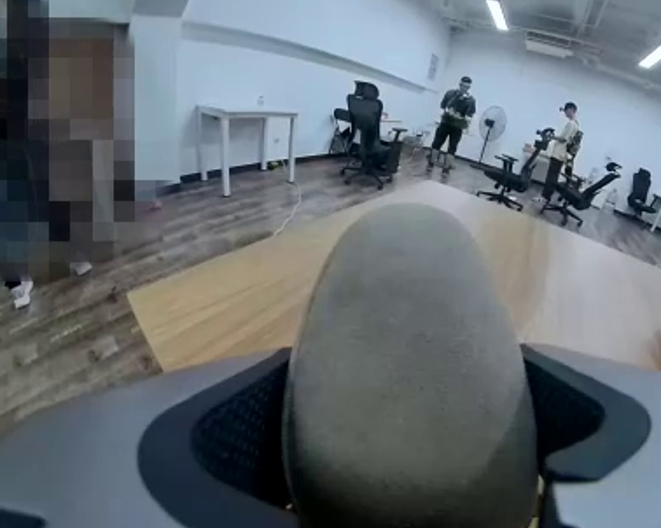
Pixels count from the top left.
A string stretched from the spot at column 268, row 119 to the spot at column 476, row 37 would measure five hundred four centimetres.
The distance from the camera to the spot at column 408, row 126 exceeds that to the spot at column 268, row 119 by two hundred six centimetres.
Relative to the camera, the spot at column 476, row 37 sits at a depth of three hundred seventy-five centimetres.
Taking the spot at column 263, row 111 as the reference, the spot at column 439, row 81 is farther away by two hundred fifty-five centimetres.
The Euclidean distance from the spot at column 263, row 111 to the spot at column 179, row 93 measures seventy-eight centimetres.
Between the spot at column 179, row 93 and the spot at column 448, row 44, the more distant from the lens is the spot at column 448, row 44.
